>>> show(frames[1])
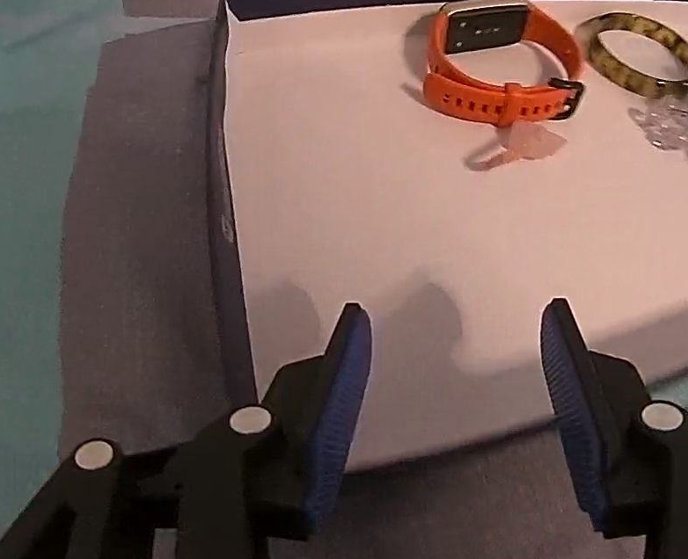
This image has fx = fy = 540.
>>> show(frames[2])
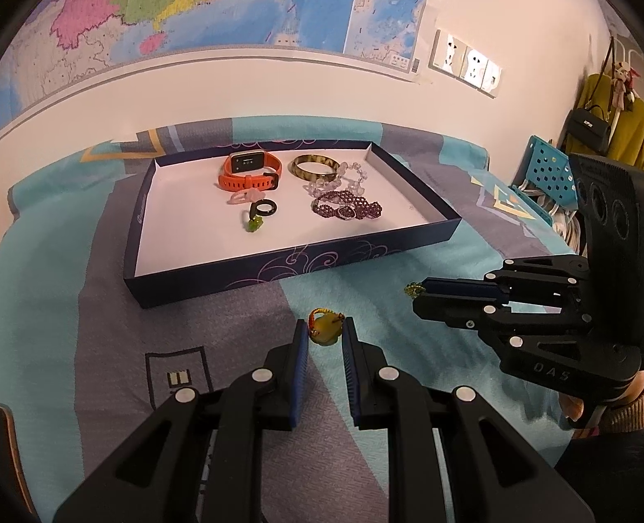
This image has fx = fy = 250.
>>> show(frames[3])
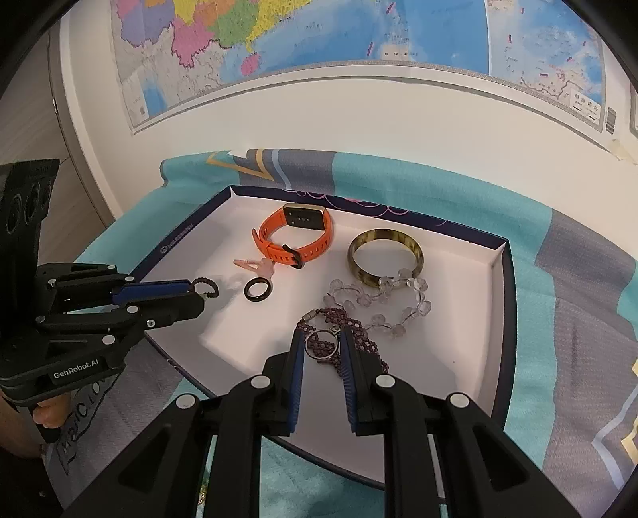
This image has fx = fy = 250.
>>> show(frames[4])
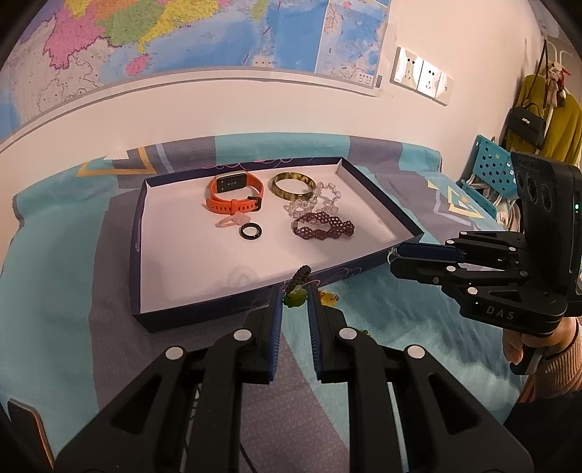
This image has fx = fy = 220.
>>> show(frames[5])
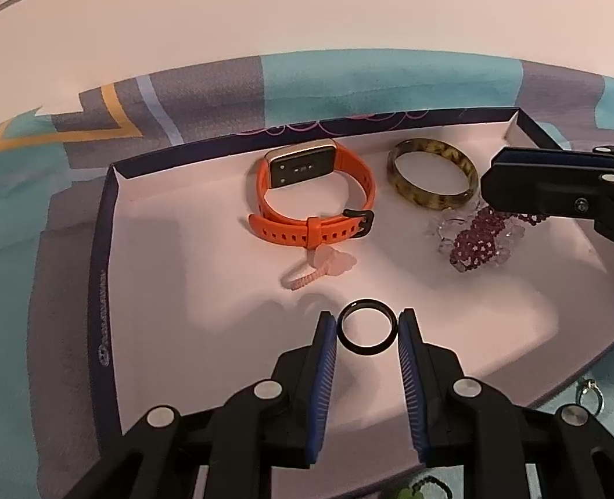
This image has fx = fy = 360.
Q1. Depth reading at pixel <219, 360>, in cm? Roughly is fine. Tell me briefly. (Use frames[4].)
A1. 6cm.

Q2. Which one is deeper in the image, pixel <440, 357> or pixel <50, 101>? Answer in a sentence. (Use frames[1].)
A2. That's pixel <50, 101>.

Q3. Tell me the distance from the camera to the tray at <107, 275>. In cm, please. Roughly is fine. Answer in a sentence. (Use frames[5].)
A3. It's 15cm away.

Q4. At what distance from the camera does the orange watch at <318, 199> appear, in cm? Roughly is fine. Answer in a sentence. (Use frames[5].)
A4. It's about 21cm away.

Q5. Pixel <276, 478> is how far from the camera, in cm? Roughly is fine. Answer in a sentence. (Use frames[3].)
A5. It's 10cm away.

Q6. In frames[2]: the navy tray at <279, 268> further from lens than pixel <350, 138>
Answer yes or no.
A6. no

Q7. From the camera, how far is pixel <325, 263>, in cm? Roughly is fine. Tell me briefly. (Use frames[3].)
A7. Estimated at 20cm.

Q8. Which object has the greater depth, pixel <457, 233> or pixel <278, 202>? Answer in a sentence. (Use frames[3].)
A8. Pixel <278, 202> is deeper.

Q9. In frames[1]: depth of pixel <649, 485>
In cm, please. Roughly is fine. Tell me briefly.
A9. Looks like 7cm.

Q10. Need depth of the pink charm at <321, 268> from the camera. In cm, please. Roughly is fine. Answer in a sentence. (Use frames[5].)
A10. It's roughly 17cm from the lens.

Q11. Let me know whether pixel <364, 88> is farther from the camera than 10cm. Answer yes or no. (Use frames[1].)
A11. yes

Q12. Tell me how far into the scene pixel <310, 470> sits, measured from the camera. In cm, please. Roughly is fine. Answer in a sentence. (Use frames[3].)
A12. Its depth is about 10cm.

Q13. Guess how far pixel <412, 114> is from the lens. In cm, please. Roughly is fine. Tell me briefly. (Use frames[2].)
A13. Maybe 41cm.

